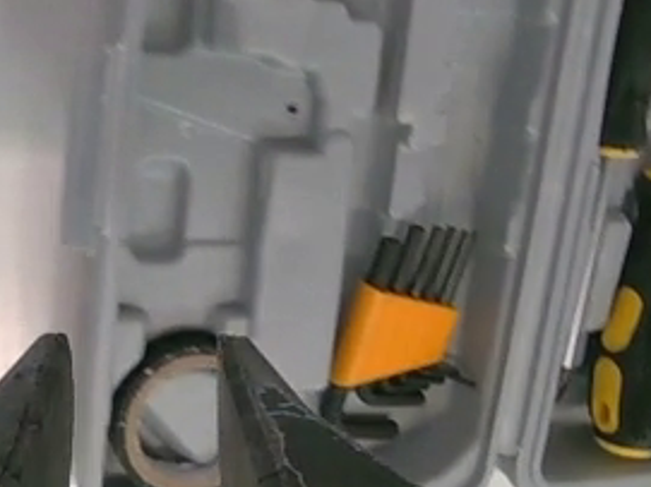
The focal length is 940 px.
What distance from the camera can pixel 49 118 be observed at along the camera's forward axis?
21.0cm

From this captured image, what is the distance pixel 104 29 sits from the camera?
208mm

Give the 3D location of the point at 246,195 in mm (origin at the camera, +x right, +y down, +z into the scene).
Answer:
(-20, -12, 232)

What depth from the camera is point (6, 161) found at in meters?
0.21

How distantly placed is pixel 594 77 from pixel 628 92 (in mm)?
14

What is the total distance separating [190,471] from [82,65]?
105 mm

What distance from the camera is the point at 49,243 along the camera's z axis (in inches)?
8.56

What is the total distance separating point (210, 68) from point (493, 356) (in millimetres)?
122

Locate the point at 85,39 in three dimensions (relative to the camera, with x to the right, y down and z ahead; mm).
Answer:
(-55, -47, 209)

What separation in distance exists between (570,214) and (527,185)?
0.051 ft

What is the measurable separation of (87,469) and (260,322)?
56 mm

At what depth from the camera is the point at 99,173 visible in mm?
212

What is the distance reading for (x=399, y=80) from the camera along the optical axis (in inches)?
9.50

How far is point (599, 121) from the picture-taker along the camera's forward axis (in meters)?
0.27

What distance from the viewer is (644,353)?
29.3cm

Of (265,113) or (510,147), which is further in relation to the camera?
(510,147)

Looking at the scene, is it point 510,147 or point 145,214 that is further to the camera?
point 510,147

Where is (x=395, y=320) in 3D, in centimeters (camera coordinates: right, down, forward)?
(1.7, 2.0, 25.4)

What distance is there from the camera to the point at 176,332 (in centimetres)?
22.8

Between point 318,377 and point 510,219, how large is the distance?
70 mm

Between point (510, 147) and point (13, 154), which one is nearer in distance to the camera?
point (13, 154)
